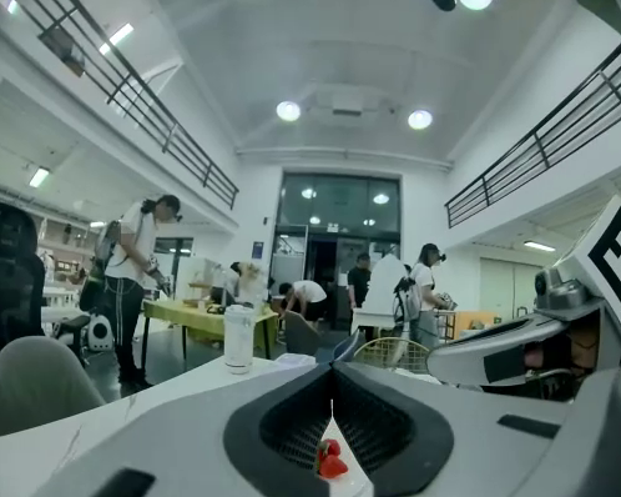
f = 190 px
1. What is the true 3D distance from the spot at pixel column 319, row 190 to the spot at pixel column 423, row 236?
1: 6.9 feet 2: 4.2 feet 3: 11.2 feet
3
2. How far does the spot at pixel column 423, row 236 lie from the point of view of this shot?
1: 16.1 feet 2: 10.6 feet
1
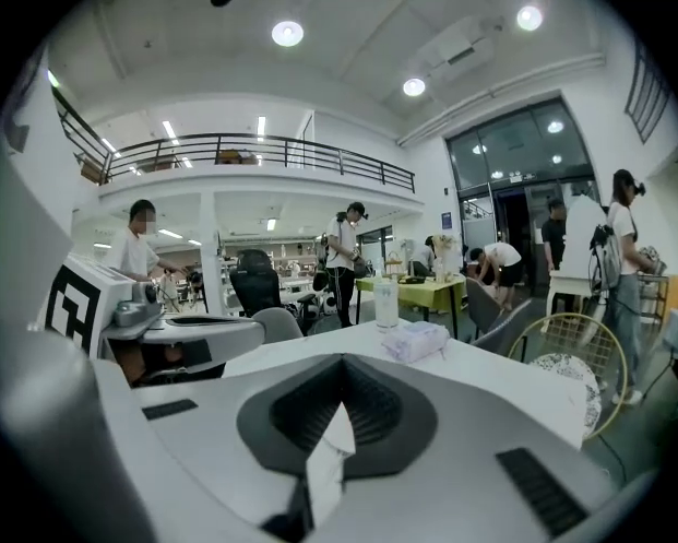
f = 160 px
3. What is the true 3D distance from the spot at pixel column 241, row 257 to the spot at pixel column 213, row 152?
1: 19.6 feet 2: 33.6 feet 3: 6.7 feet 4: 11.4 feet
4
4. How far does the spot at pixel column 364, row 183 lie from the point of view of this shot?
1: 7.2 feet 2: 12.2 feet
2
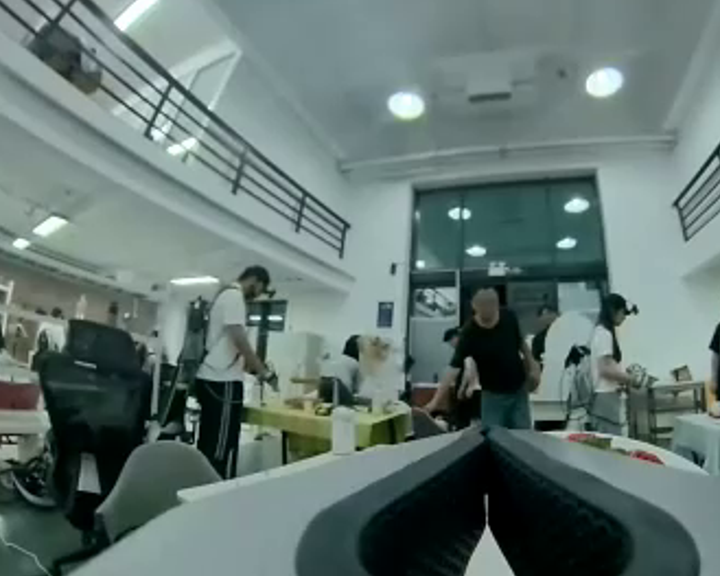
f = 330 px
5. What is the true 3D distance from the spot at pixel column 178, row 303 to the spot at pixel column 423, row 340?
1: 27.2 feet 2: 15.5 feet
2
6. How far does the spot at pixel column 204, row 478 lie from the point of view of this shot?
1: 13.7 feet 2: 2.1 feet 3: 3.9 feet 4: 7.3 feet
3
